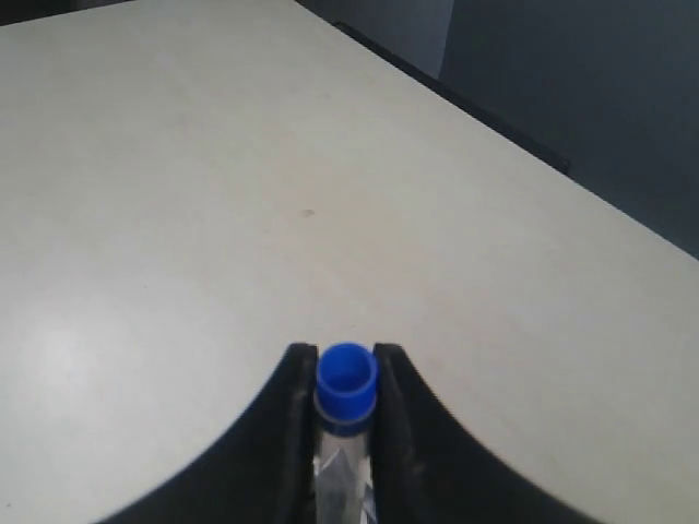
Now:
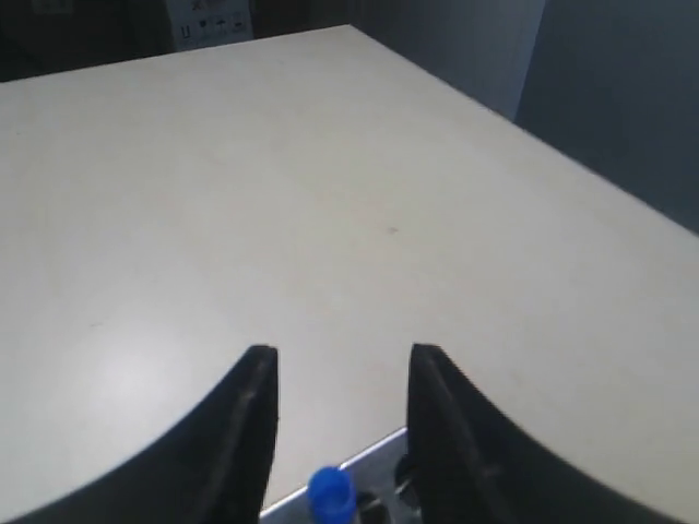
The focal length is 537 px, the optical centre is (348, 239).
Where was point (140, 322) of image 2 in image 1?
[27, 339]
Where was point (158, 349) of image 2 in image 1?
[49, 369]
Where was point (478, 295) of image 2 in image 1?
[397, 281]
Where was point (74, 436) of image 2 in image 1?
out of view
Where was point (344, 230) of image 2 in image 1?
[257, 218]
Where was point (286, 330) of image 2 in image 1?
[194, 335]
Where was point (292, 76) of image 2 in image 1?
[199, 41]
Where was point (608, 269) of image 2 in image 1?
[524, 245]
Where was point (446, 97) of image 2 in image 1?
[365, 63]
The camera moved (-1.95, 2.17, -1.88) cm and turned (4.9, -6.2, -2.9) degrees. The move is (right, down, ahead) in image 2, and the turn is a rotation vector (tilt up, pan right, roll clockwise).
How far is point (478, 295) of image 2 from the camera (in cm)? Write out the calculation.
In image 1: (397, 281)
Lens distortion: small
With the camera's turn undone = (397, 281) rotated by (-4.9, 6.2, 2.9) degrees = (454, 333)
Parallax in y = 333 − 295 = 38 px
Pixels from centre = 333 − 239 = 94 px
Depth = (focal length × move down − pixels from centre × move ahead) / parallax = (537 × 2.17 − 94 × (-1.88)) / 38 = (1165.29 − (-176.72)) / 38 = 1342.01 / 38 = 35.3 cm
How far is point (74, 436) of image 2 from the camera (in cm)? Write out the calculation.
In image 1: out of view, so can't triangulate
Estimated depth ≈ 26.9 cm
